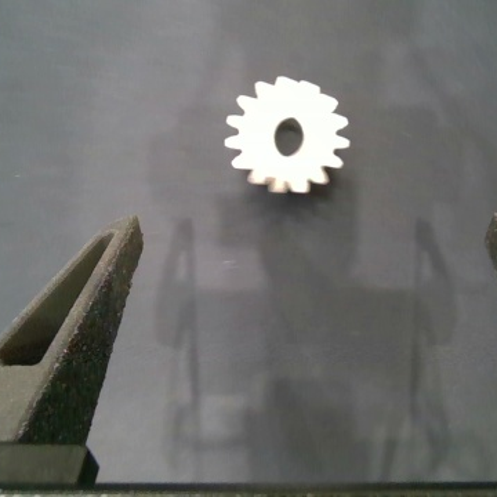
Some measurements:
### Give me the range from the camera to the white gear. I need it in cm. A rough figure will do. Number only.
17

